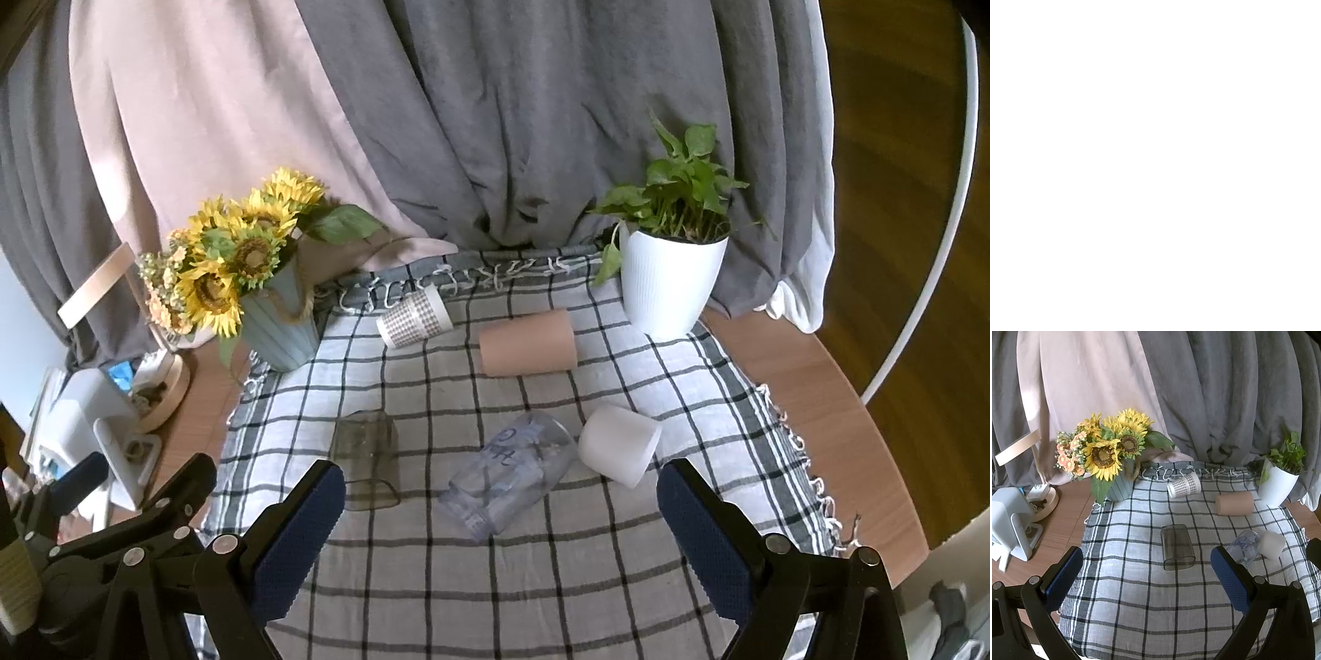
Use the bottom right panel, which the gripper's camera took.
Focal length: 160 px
6.8 inches: is the checked cloth at pixel (1148, 596) farther than that from the camera? Write 1 for yes and 0 for no.
Answer:
1
which is nearer, the white cup at pixel (1272, 545) or the spot at (1113, 628)
Answer:
The spot at (1113, 628)
If I'm looking through this camera, how far away is the sunflower vase at pixel (1121, 485)?
Answer:
17.8 inches
